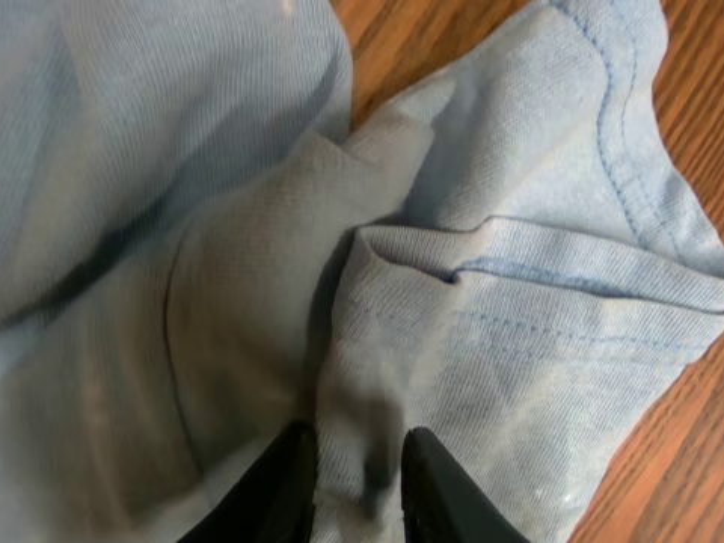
- gripper translation to the pale blue cloth seen at (x=147, y=302): 1.4 inches left, 1.2 inches up, 0.1 inches forward
